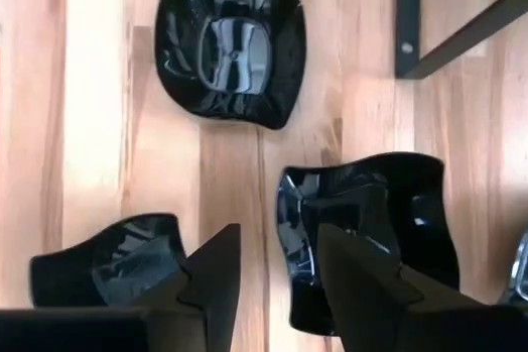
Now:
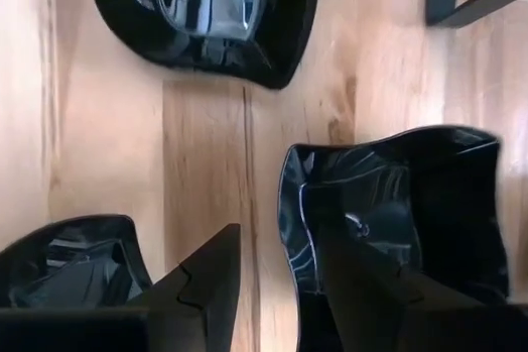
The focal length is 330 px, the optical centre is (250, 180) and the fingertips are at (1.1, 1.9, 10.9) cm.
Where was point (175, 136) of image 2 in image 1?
[208, 163]
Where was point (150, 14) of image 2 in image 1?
[192, 79]
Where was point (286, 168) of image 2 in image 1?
[282, 185]
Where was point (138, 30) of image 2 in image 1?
[184, 95]
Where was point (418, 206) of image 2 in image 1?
[393, 215]
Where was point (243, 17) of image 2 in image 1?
[257, 79]
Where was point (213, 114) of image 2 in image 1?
[235, 148]
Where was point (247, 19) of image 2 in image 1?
[259, 80]
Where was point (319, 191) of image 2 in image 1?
[313, 202]
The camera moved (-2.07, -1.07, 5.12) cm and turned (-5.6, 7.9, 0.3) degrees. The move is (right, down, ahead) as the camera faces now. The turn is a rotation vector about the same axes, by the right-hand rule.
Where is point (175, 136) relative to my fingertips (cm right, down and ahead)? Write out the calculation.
Same point in image 1: (208, 163)
Lens distortion: small
Corrected for the turn = (208, 163) rotated by (5.6, -7.9, -0.3) degrees = (160, 130)
Disparity in x = 160 - 175 = -15 px
Pixels from centre = 160 - 250 = -90 px
Depth = (focal length * move right - pixels from centre * move ahead) / disparity = (330 * (-2.07) - (-90) * 5.12) / (-15) = (-683.1 - (-460.8)) / (-15) = -222.3 / (-15) = 14.8 cm
Right of the camera = (x - centre x) * depth / focal length = (175 - 250) * 14.8 / 330 = -3.4 cm
Down from the camera = (y - centre y) * depth / focal length = (136 - 180) * 14.8 / 330 = -2.0 cm
Offset = (right, down, depth) - fingertips = (-3.4, -2.0, 14.8) - (1.1, 1.9, 10.9) = (-4.5, -3.9, 3.9) cm
Between the fingers? no
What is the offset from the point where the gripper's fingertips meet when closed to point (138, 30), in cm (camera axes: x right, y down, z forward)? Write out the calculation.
Same point in image 1: (184, 95)
Lens distortion: small
Corrected for the turn = (184, 95) rotated by (5.6, -7.9, -0.3) degrees = (131, 56)
Disparity in y = 56 - 30 = 26 px
Pixels from centre = 56 - 180 = -124 px
Depth = (focal length * move down - pixels from centre * move ahead) / disparity = (330 * (-1.07) - (-124) * 5.12) / 26 = (-353.1 - (-634.88)) / 26 = 281.78 / 26 = 10.8 cm
Right of the camera = (x - centre x) * depth / focal length = (138 - 250) * 10.8 / 330 = -3.7 cm
Down from the camera = (y - centre y) * depth / focal length = (30 - 180) * 10.8 / 330 = -4.9 cm
Offset = (right, down, depth) - fingertips = (-3.7, -4.9, 10.8) - (1.1, 1.9, 10.9) = (-4.8, -6.8, -0.1) cm
Between the fingers? no
